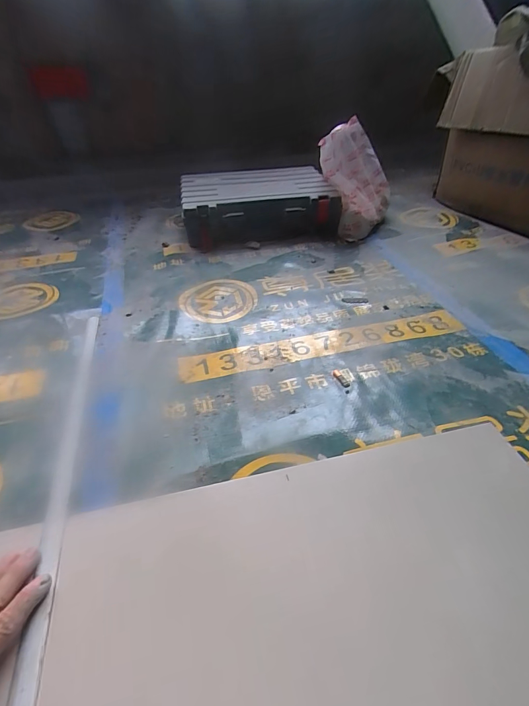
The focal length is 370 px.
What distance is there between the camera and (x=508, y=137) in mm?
973

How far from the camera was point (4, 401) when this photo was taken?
0.599 m

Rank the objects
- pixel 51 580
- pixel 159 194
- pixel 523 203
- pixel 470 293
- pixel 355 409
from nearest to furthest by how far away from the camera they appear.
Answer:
1. pixel 51 580
2. pixel 355 409
3. pixel 470 293
4. pixel 523 203
5. pixel 159 194

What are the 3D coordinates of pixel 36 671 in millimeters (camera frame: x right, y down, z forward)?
(-185, 257, 296)

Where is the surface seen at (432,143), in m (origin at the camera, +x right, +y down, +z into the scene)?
(0.638, -0.796, 1.411)

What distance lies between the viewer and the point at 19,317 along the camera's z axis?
77.8 centimetres

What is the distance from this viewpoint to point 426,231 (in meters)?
1.069

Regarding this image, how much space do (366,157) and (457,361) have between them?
0.774m

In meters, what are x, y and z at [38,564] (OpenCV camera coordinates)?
(-0.214, 0.200, 0.348)

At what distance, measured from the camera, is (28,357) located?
67.1 centimetres

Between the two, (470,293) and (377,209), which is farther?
(377,209)

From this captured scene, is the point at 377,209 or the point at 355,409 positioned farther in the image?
the point at 377,209

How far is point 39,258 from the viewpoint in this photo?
3.164 ft

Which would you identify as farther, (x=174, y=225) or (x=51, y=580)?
(x=174, y=225)

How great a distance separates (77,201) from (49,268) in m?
0.572

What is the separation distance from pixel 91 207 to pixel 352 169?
0.914 metres

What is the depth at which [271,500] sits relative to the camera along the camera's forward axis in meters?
0.410

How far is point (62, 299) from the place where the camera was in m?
0.822

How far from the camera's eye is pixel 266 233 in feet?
3.413

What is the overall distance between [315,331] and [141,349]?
1.097 feet

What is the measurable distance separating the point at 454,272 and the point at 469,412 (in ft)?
1.474

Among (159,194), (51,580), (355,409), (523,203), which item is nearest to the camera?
(51,580)

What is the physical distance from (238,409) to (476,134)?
3.443ft
